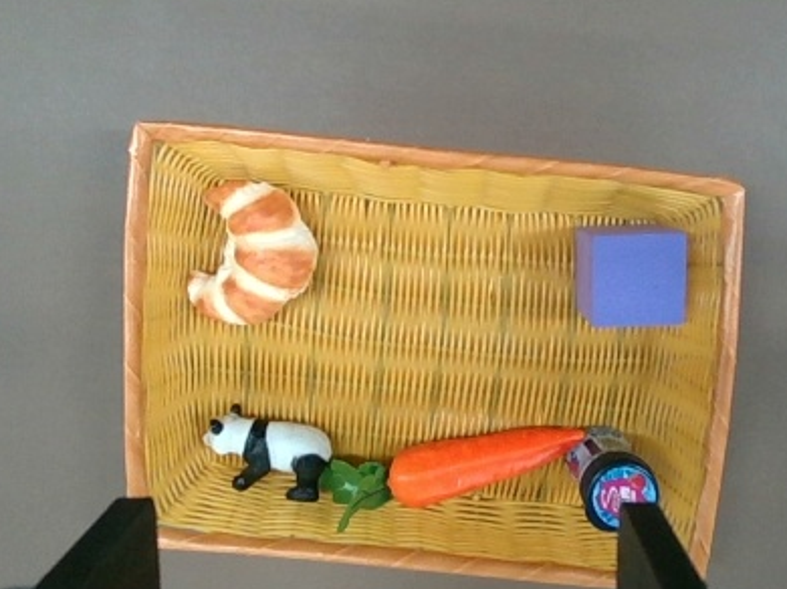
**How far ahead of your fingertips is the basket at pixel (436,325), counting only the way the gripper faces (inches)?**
15.9

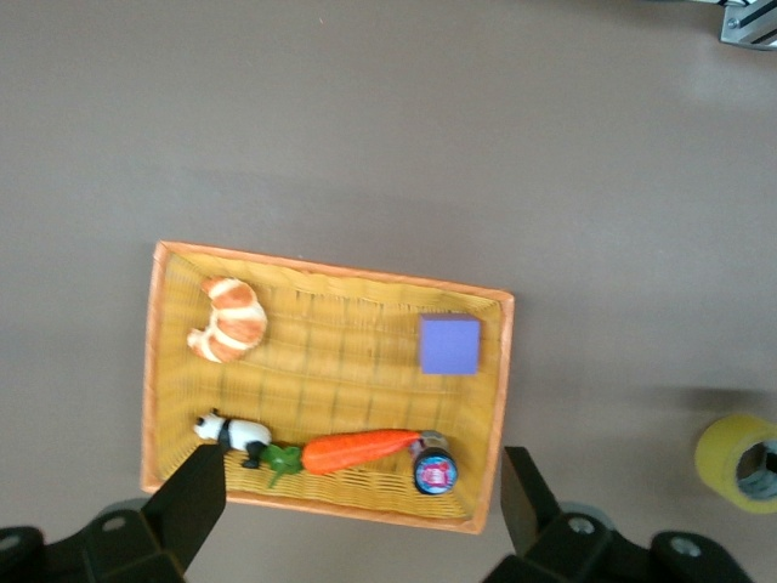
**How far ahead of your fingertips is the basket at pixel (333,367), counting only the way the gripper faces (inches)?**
16.2

